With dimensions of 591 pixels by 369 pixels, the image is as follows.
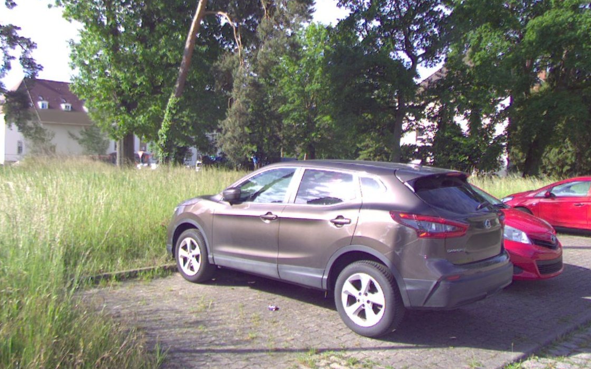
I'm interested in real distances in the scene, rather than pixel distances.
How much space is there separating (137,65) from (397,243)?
94.8 ft

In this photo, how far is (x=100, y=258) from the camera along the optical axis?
22.4 feet

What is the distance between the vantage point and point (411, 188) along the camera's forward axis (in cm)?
491

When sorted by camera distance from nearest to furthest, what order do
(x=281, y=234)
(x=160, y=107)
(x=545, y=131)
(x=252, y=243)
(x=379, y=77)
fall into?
(x=281, y=234), (x=252, y=243), (x=160, y=107), (x=379, y=77), (x=545, y=131)

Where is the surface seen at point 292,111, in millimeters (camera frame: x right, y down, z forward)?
(-468, -8090, 60535)

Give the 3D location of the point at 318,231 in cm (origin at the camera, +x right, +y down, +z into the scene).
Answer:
(22, 46, 539)

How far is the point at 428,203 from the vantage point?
15.7 feet

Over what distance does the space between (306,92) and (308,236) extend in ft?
174

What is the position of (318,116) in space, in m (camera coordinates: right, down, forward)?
(2.37, -7.13, 57.54)

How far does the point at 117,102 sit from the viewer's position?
31.6 metres

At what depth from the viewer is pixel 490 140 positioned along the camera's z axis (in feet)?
163

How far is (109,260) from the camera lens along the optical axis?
6947 millimetres

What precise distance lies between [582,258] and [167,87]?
25.4m

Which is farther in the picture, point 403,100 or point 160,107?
point 403,100

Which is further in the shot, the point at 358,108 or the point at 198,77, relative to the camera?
the point at 358,108

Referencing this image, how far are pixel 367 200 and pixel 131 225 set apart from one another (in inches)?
172

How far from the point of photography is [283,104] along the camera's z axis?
182 ft

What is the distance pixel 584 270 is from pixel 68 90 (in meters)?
30.3

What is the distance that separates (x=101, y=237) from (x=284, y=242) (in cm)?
318

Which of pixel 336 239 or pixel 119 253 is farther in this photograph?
pixel 119 253

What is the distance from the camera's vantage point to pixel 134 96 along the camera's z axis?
30913 mm

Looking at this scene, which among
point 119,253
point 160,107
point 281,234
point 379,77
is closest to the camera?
point 281,234

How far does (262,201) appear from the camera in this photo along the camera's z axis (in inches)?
233
